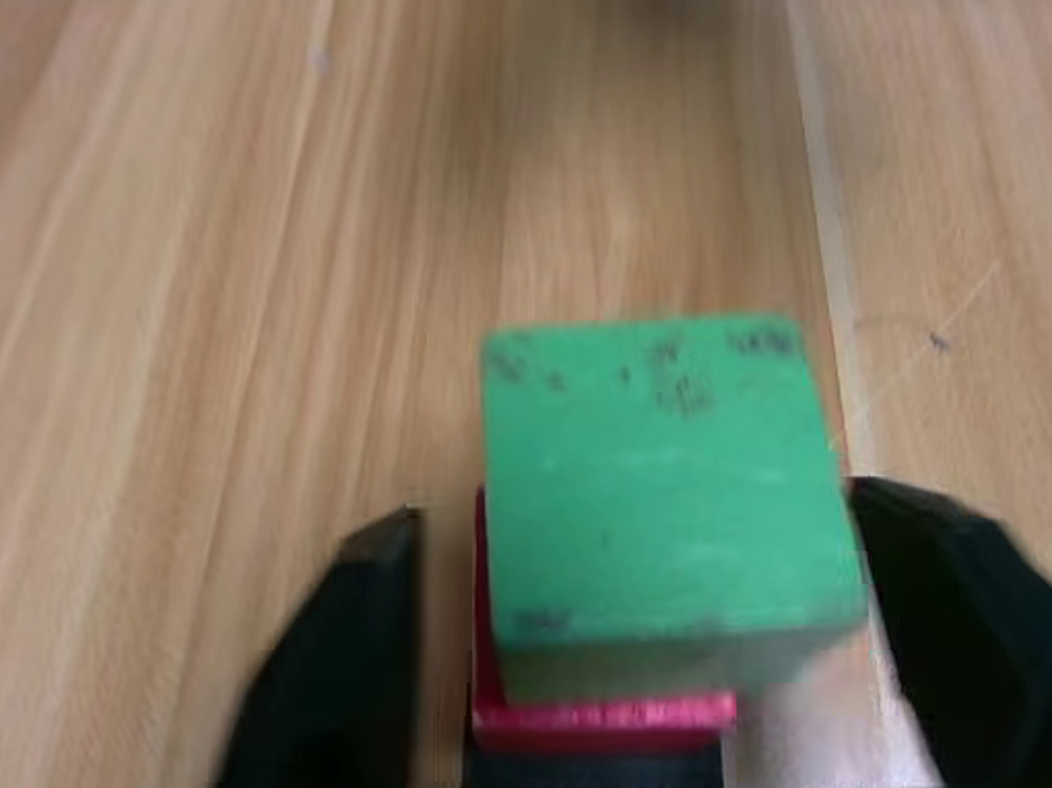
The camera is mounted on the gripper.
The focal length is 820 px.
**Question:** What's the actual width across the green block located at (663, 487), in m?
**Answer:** 0.046

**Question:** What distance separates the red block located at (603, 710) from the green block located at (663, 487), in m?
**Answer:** 0.037

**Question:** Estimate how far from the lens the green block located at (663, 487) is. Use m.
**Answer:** 0.106

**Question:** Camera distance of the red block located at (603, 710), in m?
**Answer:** 0.121

